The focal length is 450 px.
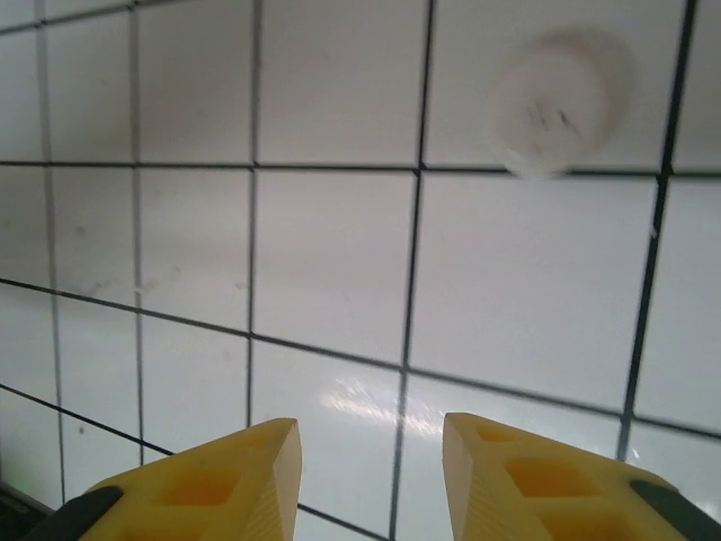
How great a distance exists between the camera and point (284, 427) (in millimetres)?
83

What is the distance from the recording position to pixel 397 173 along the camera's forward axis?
0.218m

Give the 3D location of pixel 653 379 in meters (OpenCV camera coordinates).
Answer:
(0.120, 0.042, 0.180)

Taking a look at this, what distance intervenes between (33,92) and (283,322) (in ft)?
0.906

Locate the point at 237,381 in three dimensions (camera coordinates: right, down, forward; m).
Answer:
(-0.077, 0.067, 0.279)

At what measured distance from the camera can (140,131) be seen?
292 mm

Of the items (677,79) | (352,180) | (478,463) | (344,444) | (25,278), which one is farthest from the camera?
(25,278)

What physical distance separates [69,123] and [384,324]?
279mm

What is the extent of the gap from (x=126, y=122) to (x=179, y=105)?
0.050 meters

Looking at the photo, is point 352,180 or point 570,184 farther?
point 352,180

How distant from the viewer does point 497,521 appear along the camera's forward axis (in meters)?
0.057

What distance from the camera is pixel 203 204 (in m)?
0.274

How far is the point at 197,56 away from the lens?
0.264 meters

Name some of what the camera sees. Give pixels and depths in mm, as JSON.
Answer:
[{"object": "blurred round white earbud", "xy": [552, 103], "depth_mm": 166}]

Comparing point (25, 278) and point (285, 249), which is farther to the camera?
point (25, 278)

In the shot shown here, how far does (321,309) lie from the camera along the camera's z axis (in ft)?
0.805

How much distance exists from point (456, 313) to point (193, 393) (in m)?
0.189

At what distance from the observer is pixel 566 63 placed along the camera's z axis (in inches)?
6.45
